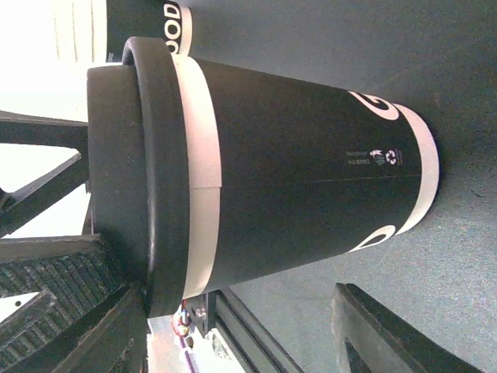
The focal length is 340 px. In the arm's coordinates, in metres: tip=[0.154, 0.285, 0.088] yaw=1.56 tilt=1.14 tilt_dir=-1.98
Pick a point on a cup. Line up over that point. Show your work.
Cup: at (302, 174)
Where the gripper would land: (436, 258)
Offset right in the image ≈ 0.008 m (measured parallel to the ground, though from here the point appears left of the landing spot)
Offset up in the image ≈ 0.036 m
Image right, in the arm's axes = (cos(yaw), sin(yaw)) = (cos(1.56), sin(1.56)) = (0.011, 1.000)
Image up, in the arm's axes = (-sin(yaw), cos(yaw)) = (-1.000, 0.011)
Move = offset right · image right + offset up · image up = 0.008 · (0.011, 1.000) + 0.036 · (-1.000, 0.011) = (-0.036, 0.008) m
New position = tip + move = (0.154, 0.285) + (-0.036, 0.008) = (0.118, 0.293) m
Distance to move = √((-0.036)² + 0.008²) = 0.037 m
Lined up before the move (within 0.02 m)? 0.037 ≥ 0.02, so no
